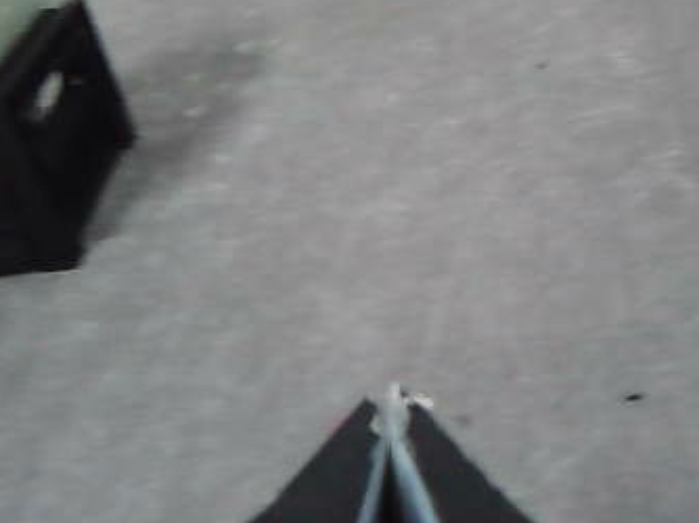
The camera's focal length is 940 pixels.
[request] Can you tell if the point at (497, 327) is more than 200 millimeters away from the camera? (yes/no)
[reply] yes
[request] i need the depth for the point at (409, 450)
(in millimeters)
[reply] 102
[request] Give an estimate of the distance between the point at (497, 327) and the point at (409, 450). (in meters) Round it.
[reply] 0.22
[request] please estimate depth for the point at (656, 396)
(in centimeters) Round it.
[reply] 28
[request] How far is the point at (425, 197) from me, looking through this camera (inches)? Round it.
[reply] 16
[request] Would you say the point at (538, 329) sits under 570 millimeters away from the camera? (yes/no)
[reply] yes
